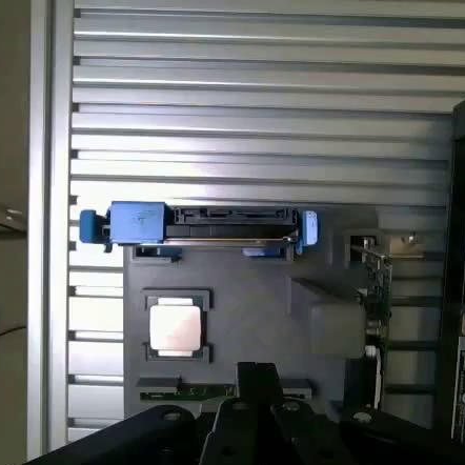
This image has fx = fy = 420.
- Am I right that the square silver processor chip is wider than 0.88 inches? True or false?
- true
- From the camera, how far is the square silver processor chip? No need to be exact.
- about 13 inches
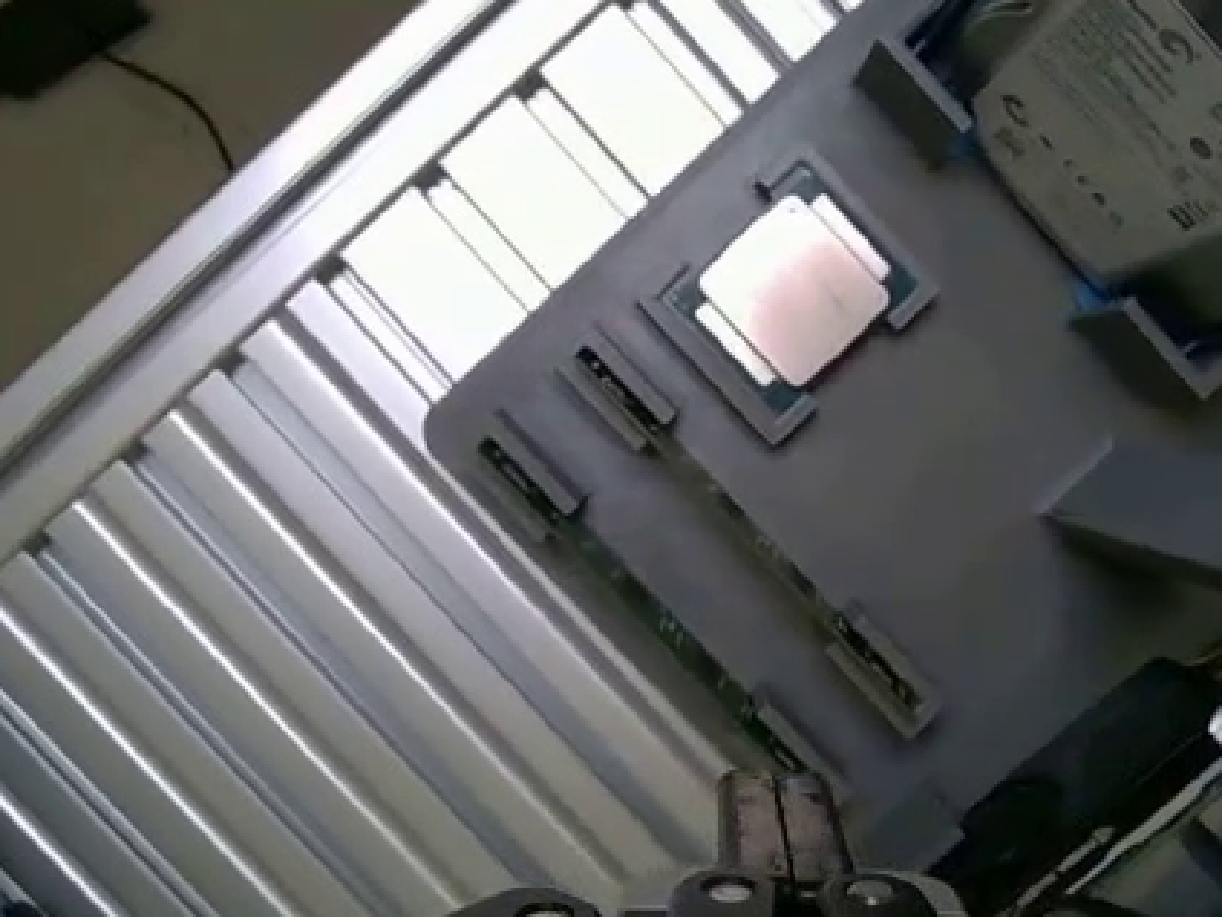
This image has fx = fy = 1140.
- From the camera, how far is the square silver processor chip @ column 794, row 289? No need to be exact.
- about 12 inches
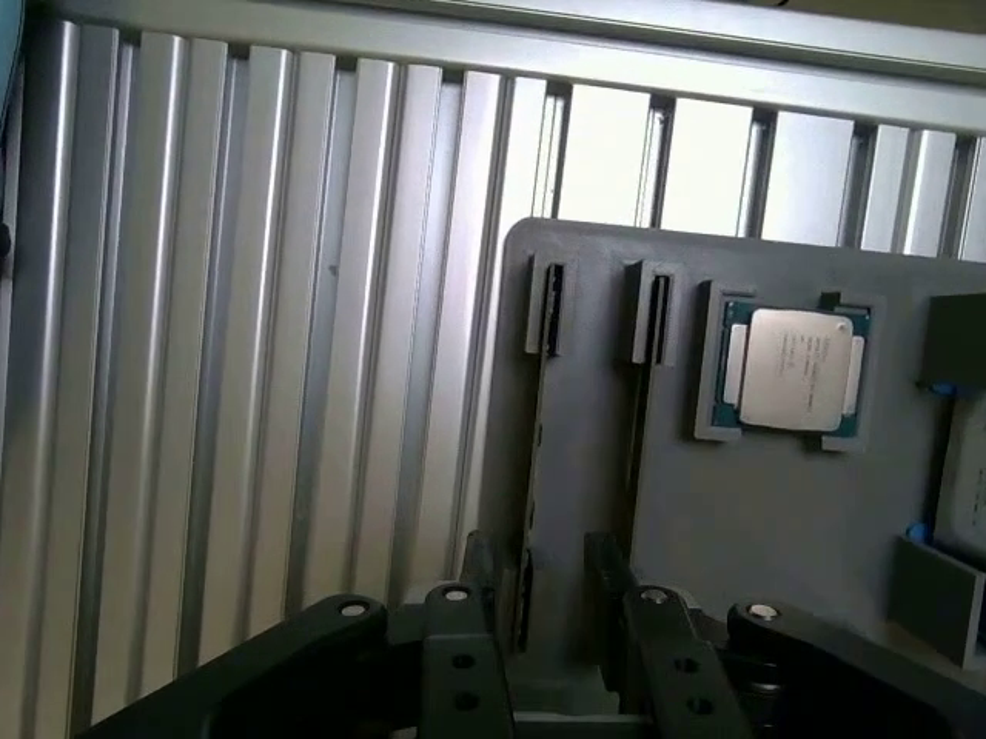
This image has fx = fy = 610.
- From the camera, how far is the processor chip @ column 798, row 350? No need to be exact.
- about 8 inches
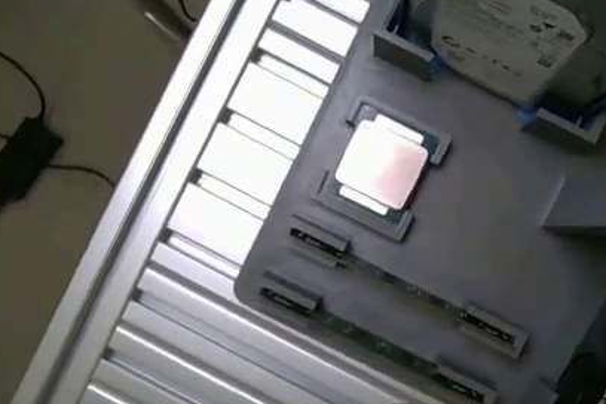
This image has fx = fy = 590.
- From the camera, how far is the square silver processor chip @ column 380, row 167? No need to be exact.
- about 13 inches
